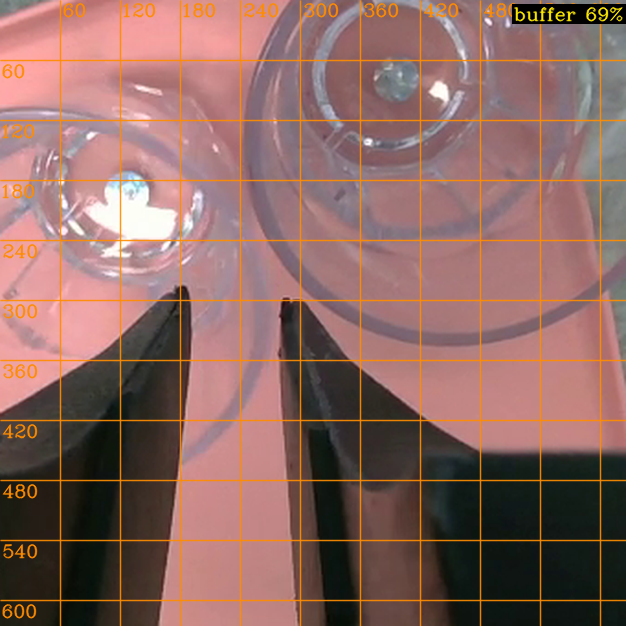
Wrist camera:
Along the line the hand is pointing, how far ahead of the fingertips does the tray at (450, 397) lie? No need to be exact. 0.03m.
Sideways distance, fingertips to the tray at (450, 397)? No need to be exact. Right: 0.07m.
